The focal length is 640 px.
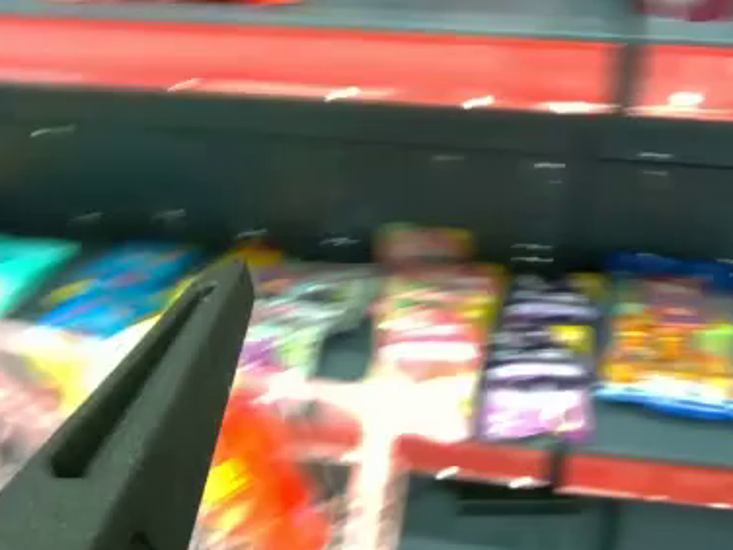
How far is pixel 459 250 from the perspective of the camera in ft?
2.856

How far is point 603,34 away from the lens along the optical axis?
0.359 meters

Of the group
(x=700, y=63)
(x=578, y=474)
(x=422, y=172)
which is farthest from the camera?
(x=422, y=172)

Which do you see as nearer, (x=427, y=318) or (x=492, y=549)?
(x=427, y=318)

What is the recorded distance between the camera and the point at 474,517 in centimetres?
100.6

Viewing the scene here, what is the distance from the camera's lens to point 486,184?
79.9 cm

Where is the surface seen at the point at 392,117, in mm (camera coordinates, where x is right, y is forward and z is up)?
(35, 776, 187)

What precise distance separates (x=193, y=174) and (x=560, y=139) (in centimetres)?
49.4

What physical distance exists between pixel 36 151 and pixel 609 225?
0.792m

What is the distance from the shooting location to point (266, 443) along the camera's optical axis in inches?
17.05

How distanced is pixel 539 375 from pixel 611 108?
1.241 feet

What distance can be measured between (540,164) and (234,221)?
44.2cm

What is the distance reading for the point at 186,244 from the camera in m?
0.964

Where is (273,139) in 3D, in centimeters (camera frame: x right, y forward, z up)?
(-11.3, 84.4, 17.1)

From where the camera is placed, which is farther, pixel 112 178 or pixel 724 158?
pixel 112 178

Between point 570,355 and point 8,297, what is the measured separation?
71.3cm

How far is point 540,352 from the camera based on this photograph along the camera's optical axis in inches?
27.90

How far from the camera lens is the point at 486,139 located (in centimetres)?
76.1

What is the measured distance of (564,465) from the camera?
24.66 inches

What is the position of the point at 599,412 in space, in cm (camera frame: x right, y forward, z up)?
(25.0, 64.4, -14.7)

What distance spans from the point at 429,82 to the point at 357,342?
1.427 ft

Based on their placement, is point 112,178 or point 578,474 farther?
point 112,178

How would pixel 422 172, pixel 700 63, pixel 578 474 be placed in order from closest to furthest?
1. pixel 700 63
2. pixel 578 474
3. pixel 422 172
